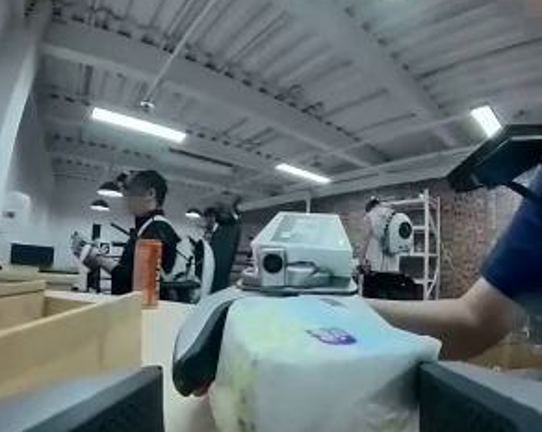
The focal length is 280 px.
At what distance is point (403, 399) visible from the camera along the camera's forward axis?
0.090 meters

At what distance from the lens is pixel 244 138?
5.013m

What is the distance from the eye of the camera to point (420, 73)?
9.781 ft

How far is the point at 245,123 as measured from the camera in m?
4.475

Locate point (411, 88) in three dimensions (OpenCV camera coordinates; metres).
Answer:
(1.679, -1.596, 3.050)

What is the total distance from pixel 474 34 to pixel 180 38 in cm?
308.7

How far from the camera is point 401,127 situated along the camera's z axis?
4156mm

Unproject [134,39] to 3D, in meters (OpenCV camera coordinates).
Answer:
(-1.555, -2.006, 2.785)

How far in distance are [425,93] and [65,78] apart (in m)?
4.960

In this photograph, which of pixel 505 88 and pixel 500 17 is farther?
pixel 505 88

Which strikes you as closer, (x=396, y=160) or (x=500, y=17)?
(x=500, y=17)

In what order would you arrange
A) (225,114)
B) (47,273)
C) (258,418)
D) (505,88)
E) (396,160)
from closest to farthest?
(258,418) < (47,273) < (505,88) < (225,114) < (396,160)

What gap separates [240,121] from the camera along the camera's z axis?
4461mm

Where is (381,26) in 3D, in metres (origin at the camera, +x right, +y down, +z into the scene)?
(1.064, -1.917, 2.412)

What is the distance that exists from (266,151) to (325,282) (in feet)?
17.590

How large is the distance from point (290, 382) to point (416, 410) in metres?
0.065

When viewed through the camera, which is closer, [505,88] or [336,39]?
[336,39]

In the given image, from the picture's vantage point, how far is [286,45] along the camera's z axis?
2880 mm

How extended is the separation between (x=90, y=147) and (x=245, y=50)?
3.868 metres

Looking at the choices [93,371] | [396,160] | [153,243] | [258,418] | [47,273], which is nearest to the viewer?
[258,418]

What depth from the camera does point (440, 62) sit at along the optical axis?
2.705 metres

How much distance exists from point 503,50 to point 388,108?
1777 mm

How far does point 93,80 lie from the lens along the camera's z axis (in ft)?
11.416
